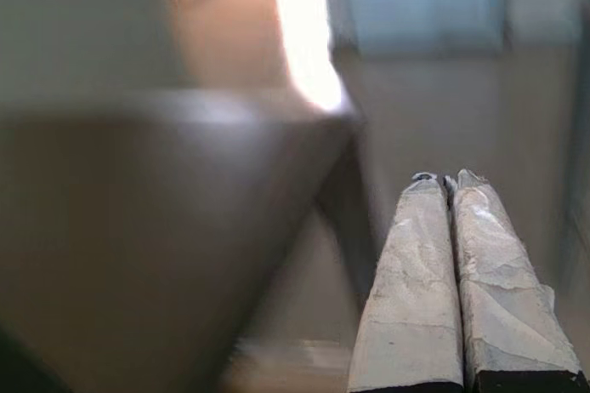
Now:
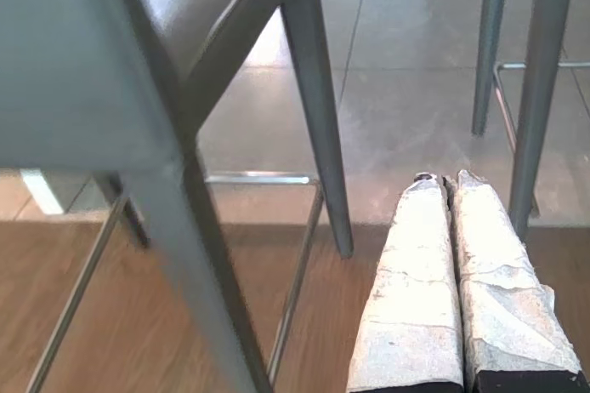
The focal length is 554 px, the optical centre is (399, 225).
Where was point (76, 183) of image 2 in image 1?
hidden
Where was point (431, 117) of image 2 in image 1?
hidden
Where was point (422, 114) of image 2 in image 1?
hidden
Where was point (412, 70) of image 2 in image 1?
hidden
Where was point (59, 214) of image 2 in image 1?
hidden
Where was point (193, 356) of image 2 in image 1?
out of view
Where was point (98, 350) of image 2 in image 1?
out of view
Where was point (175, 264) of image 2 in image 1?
out of view
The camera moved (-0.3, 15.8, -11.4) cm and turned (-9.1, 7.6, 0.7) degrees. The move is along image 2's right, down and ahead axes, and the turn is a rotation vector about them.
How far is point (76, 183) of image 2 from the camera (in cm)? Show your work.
In image 1: hidden, so can't triangulate
Estimated depth ≈ 114.9 cm
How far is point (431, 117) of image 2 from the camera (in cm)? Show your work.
In image 1: hidden, so can't triangulate
Estimated depth ≈ 133.7 cm
